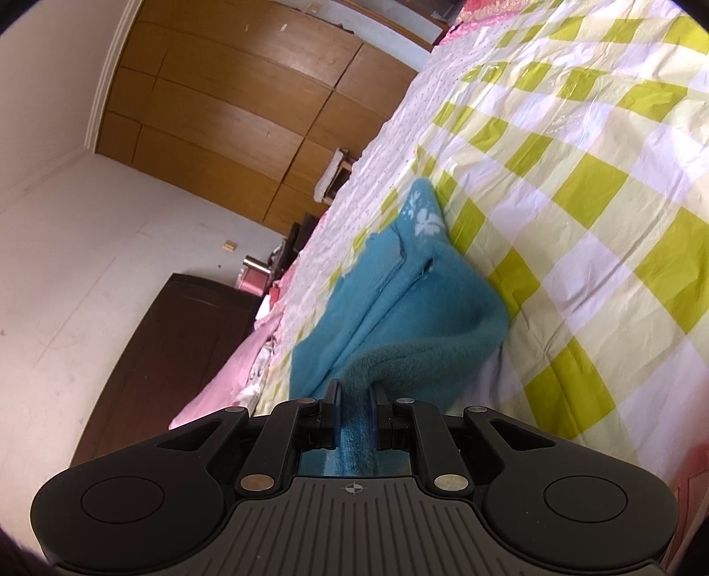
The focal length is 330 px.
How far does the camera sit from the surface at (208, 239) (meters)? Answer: Approximately 2.21 m.
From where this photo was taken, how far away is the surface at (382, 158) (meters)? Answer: Approximately 0.91 m.
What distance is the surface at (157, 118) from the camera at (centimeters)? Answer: Approximately 196 cm.
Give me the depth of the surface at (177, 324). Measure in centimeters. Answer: Approximately 151 cm.
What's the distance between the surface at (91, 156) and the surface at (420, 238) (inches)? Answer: Approximately 126 in.
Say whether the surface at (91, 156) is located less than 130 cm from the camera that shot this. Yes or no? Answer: No.
